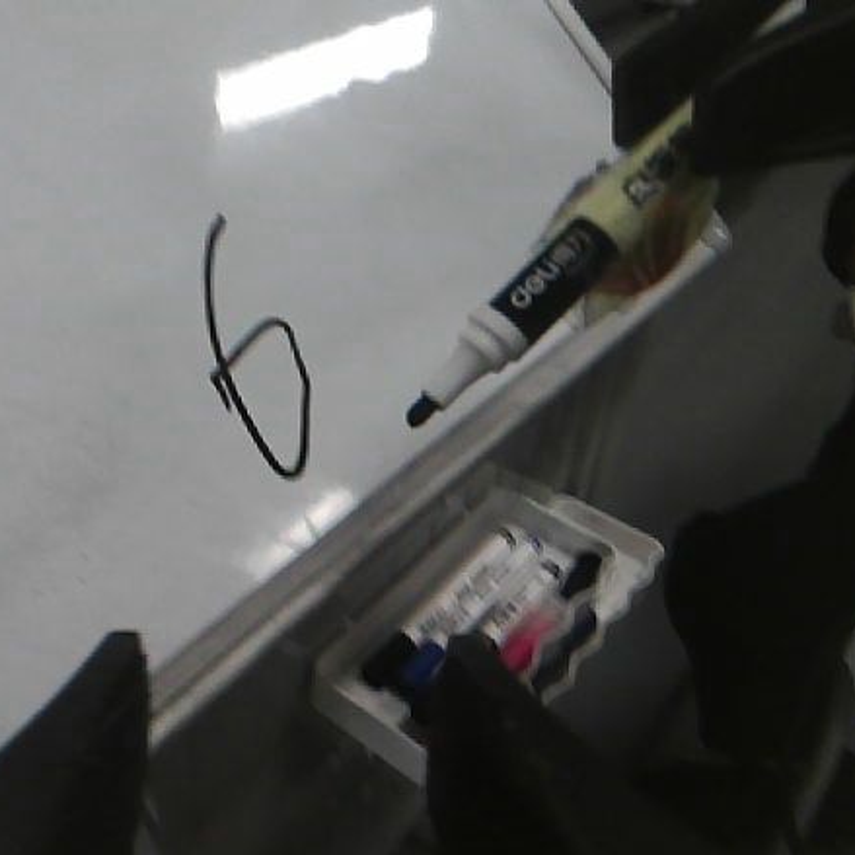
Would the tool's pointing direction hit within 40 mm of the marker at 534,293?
No.
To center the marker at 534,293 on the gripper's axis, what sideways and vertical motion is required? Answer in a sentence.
It's 52 mm to the right and 28 mm up.
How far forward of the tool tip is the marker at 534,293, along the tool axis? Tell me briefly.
99 mm.
